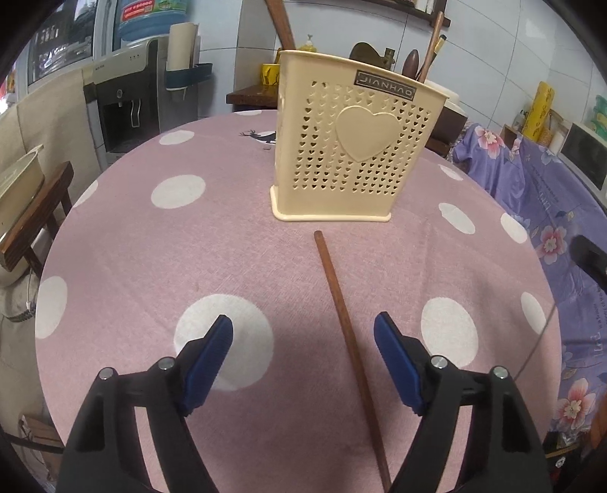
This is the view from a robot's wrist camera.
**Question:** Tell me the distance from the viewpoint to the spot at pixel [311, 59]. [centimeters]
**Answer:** 11.3 cm

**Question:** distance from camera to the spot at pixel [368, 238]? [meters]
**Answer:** 0.229 m

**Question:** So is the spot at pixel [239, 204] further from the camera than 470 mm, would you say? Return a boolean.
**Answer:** false

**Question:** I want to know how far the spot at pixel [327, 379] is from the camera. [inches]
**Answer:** 5.3 in

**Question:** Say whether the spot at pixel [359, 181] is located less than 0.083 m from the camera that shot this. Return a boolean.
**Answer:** false

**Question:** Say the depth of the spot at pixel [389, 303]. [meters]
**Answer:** 0.180 m

